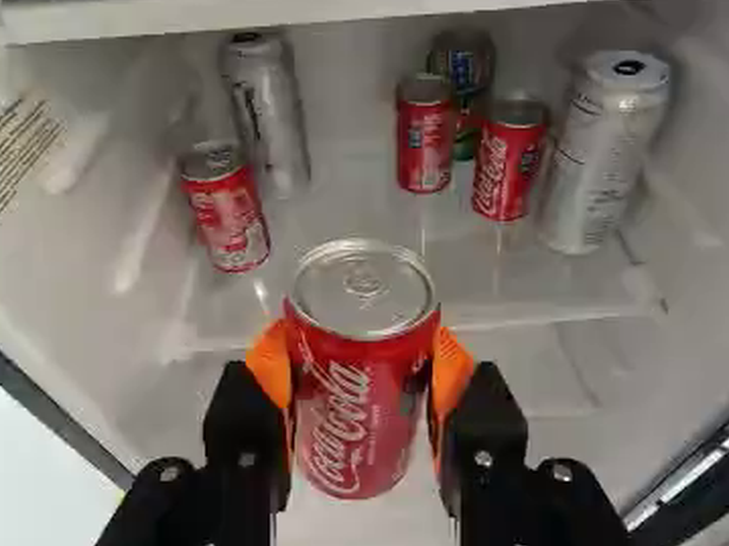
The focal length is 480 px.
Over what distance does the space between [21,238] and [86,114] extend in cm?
9.9

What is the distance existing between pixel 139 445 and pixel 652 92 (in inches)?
16.47

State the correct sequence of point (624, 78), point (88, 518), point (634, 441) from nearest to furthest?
point (624, 78) < point (634, 441) < point (88, 518)

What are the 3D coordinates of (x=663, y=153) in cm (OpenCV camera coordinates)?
(22.1, -8.9, 35.9)

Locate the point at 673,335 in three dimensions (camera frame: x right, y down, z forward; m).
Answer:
(0.237, 0.049, 0.375)

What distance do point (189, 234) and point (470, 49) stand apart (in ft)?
1.007

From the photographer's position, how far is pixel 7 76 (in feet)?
0.738

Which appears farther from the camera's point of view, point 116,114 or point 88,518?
point 88,518

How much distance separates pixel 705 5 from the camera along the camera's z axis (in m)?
0.303

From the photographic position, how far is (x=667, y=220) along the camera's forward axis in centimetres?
36.6

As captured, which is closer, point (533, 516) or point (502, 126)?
point (533, 516)

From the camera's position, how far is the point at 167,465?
0.128 m

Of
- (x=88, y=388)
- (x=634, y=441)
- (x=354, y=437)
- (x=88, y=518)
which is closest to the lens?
(x=354, y=437)

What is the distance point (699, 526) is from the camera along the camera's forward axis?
383mm

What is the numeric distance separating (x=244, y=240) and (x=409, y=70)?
0.833 ft

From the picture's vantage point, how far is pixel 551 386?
528 mm

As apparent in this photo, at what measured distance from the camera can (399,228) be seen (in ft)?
1.557

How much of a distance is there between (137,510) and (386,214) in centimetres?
40.0

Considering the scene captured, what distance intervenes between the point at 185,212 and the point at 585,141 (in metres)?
0.333

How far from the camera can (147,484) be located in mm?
121

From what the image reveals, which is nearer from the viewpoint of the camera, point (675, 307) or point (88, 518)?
point (675, 307)

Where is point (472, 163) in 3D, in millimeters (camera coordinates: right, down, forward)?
(113, -115, 512)

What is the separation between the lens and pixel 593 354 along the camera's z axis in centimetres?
50.0
